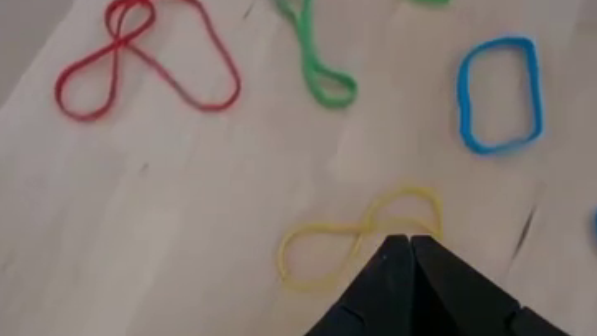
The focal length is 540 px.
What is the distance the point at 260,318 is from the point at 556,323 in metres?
0.133

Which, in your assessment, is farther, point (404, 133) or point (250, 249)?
point (404, 133)

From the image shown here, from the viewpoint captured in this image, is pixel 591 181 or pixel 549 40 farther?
pixel 549 40

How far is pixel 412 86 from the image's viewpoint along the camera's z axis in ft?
0.855

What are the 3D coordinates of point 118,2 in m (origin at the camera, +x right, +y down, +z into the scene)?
(-0.084, -0.078, 0.259)

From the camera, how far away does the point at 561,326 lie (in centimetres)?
23.2

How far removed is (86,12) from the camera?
0.257 metres

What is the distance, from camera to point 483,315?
6.9 cm

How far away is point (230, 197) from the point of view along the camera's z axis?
23.7 cm

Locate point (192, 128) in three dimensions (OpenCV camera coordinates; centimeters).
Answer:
(-4.7, -1.8, 24.5)

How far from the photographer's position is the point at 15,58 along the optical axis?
24.8 centimetres

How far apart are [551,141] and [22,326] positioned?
24.9cm

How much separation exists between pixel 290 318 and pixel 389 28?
0.489 feet

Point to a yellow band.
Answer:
(354, 230)

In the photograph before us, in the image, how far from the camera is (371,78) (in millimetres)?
260

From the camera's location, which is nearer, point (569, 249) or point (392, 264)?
point (392, 264)

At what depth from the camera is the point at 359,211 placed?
24.0 cm

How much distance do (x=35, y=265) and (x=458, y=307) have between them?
0.652 feet
